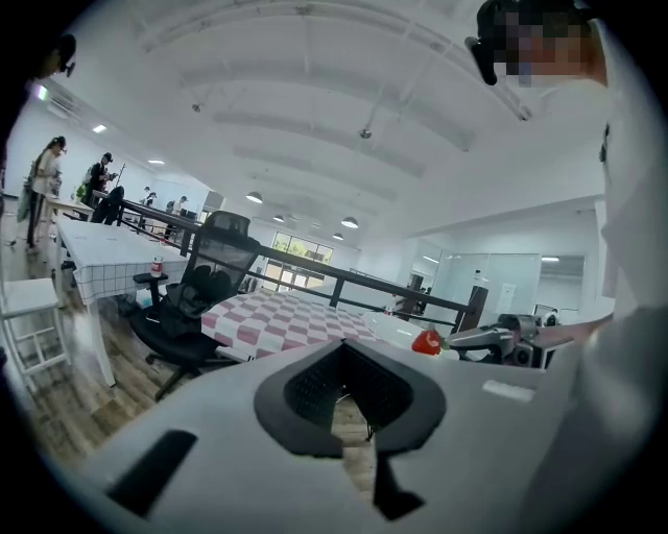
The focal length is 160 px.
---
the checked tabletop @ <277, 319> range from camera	2.4 feet.
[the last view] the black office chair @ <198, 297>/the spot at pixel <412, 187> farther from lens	The spot at pixel <412, 187>.
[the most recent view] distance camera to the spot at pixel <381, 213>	17.6 feet.
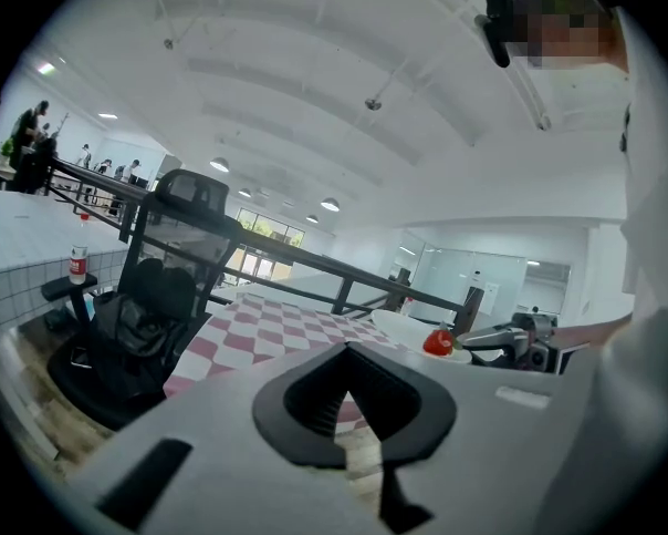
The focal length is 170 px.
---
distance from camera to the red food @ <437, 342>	0.5 feet.
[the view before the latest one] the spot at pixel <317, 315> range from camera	3.1 feet.
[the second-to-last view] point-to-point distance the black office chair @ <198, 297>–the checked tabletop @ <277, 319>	1.7 feet.
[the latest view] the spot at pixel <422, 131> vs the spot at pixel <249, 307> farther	The spot at pixel <422, 131>.
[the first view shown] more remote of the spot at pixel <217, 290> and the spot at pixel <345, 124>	The spot at pixel <345, 124>.
